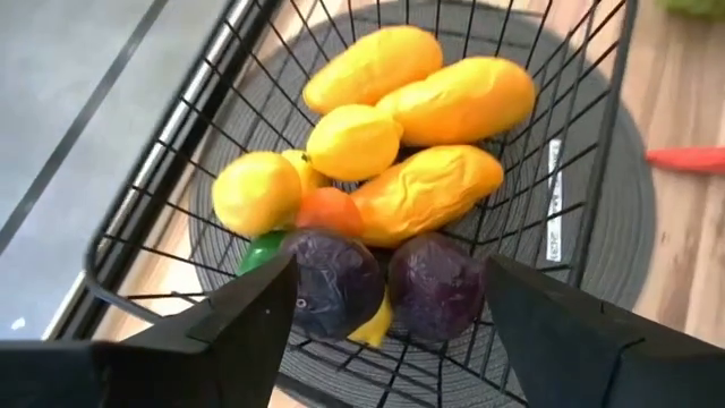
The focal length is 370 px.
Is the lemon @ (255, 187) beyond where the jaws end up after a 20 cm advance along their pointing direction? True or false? False
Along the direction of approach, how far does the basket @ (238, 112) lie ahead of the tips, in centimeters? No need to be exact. 26 cm.
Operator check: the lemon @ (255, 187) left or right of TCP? The answer is left.
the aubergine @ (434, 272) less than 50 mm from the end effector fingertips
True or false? False
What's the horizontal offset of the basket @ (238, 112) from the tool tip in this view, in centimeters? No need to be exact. That's 13 cm left.
